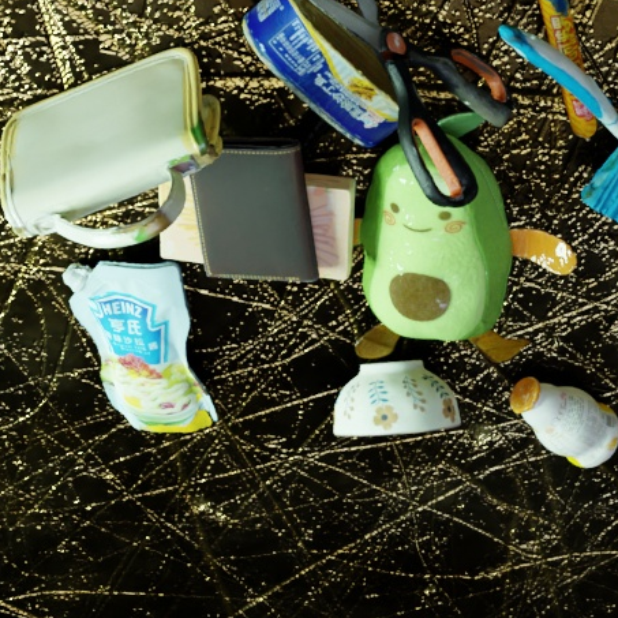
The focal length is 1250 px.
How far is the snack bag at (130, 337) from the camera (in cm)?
108.9
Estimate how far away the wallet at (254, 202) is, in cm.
97.7
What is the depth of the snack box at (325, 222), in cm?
100.6
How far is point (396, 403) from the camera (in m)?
1.089
